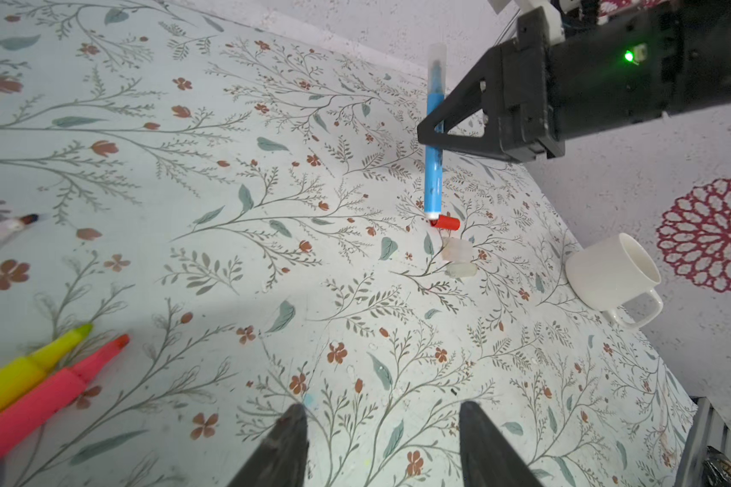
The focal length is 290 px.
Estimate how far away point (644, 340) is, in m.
0.492
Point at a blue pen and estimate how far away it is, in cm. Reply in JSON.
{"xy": [429, 200], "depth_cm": 25.4}
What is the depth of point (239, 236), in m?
0.240
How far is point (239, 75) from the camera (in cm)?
33.8
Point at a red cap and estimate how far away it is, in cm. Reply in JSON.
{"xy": [449, 223], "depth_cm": 36.6}
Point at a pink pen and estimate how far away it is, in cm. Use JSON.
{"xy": [61, 389], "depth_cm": 14.3}
